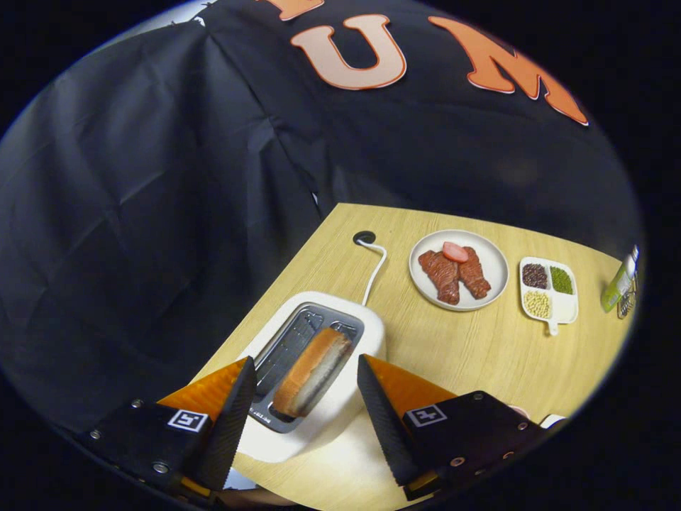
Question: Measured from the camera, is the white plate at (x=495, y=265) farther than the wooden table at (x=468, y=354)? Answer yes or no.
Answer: yes

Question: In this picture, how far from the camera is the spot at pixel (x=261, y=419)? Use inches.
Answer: 5.6 inches

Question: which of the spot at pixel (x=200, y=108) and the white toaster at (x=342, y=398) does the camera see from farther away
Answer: the spot at pixel (x=200, y=108)

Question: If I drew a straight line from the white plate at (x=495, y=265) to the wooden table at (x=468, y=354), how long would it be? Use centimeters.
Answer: 20.6 centimeters

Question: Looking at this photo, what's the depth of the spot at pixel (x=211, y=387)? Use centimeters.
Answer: 8.4 centimeters

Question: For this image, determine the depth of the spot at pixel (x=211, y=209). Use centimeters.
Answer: 64.1 centimeters

